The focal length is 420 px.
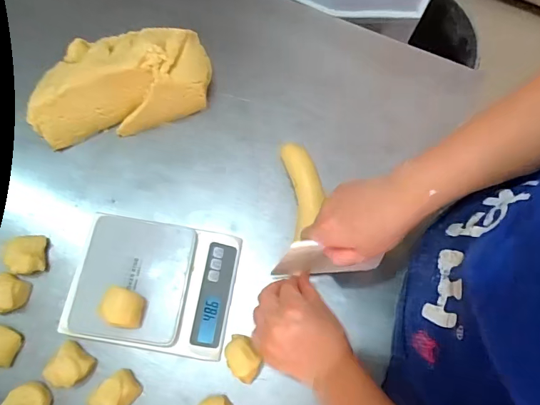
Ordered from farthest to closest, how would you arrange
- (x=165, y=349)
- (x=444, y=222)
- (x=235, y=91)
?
(x=235, y=91)
(x=165, y=349)
(x=444, y=222)

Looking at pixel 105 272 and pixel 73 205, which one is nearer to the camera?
pixel 105 272

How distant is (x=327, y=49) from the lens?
645mm

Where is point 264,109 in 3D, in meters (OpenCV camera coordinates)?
(-0.008, -0.133, 0.595)

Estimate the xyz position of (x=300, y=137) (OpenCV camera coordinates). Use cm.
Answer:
(4.2, -8.9, 57.4)

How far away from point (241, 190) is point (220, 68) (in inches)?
7.70

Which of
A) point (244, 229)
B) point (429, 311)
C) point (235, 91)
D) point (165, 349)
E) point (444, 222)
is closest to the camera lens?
point (429, 311)

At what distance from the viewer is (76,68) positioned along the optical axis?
55.7cm

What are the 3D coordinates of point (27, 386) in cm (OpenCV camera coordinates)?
(-27.1, 20.6, 46.5)

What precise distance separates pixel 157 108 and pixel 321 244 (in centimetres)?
29.2

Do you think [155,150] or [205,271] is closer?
[205,271]

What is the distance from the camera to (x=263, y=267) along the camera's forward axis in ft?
1.76

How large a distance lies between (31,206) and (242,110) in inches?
12.23

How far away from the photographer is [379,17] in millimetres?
772

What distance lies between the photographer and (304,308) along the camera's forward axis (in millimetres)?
431

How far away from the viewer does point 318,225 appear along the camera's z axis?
0.42 metres

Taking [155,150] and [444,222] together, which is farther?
[155,150]

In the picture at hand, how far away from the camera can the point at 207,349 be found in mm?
480

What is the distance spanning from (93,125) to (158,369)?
13.04 inches

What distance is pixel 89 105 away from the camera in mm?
551

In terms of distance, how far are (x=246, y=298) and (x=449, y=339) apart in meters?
0.26

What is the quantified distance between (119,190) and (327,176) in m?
0.28

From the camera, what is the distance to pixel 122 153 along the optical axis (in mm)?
580
